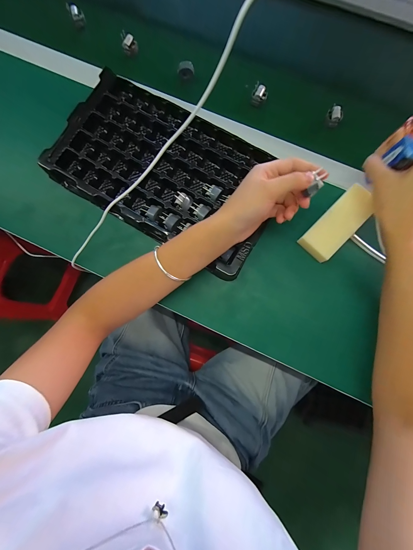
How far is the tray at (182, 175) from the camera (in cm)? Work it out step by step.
Edges: (69, 115), (264, 227)
Physical size: about 36.4 cm
Size in pixels = sqrt((264 - 69)^2 + (227 - 115)^2) = 225 px
Focal length: about 230 px
Depth = focal length * physical size / size in pixels = 230 * 36.4 / 225 = 37.2 cm
